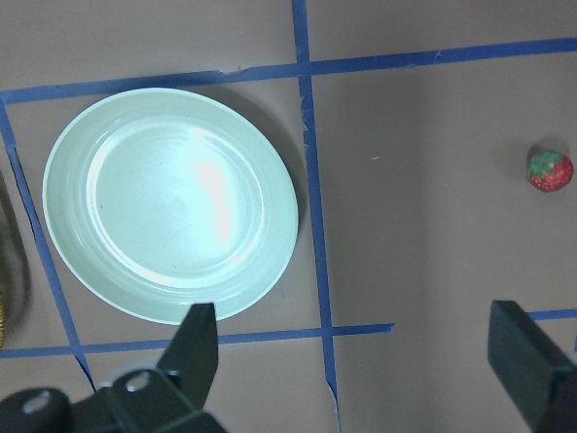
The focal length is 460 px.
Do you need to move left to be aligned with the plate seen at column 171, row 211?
yes
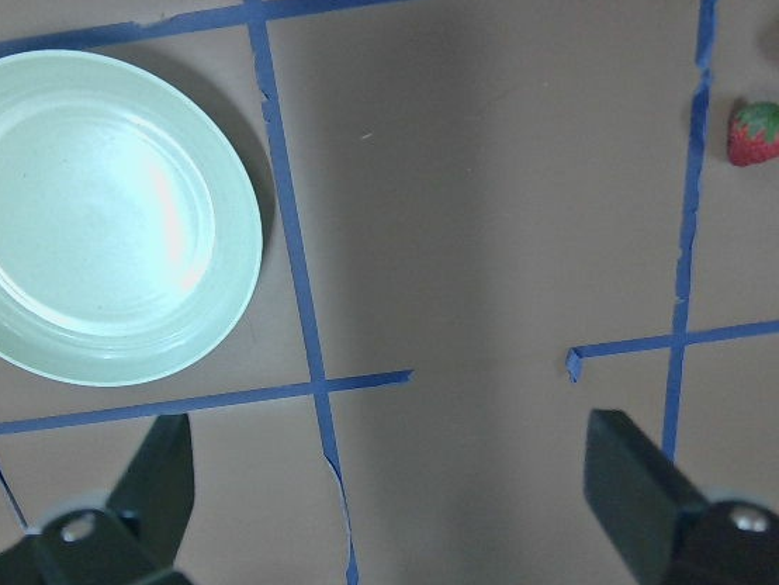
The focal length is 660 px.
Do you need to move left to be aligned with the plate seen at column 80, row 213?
yes
